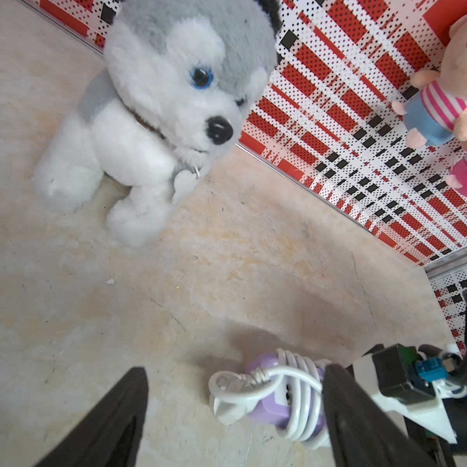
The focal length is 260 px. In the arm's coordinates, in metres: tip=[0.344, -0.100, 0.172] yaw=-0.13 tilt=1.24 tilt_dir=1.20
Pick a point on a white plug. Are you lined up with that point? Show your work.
White plug: at (229, 387)
Spot straight below the gripper: (112, 423)
Offset right in the picture ≈ 0.079 m
Offset up in the picture ≈ 0.025 m
Picture right, in the arm's axes = (cos(yaw), sin(yaw)) = (cos(-0.13), sin(-0.13)) = (0.992, -0.130)
Picture up, in the arm's axes = (-sin(yaw), cos(yaw)) = (0.130, 0.992)
Move = offset right * picture right + offset up * picture up = 0.079 * (0.992, -0.130) + 0.025 * (0.130, 0.992) = (0.082, 0.015) m
New position = tip + move = (0.344, -0.100) + (0.082, 0.015) = (0.426, -0.085) m
Length of the move = sqrt(0.082^2 + 0.015^2) = 0.083 m
Lined up (within 0.02 m)? 0.083 >= 0.02, so no
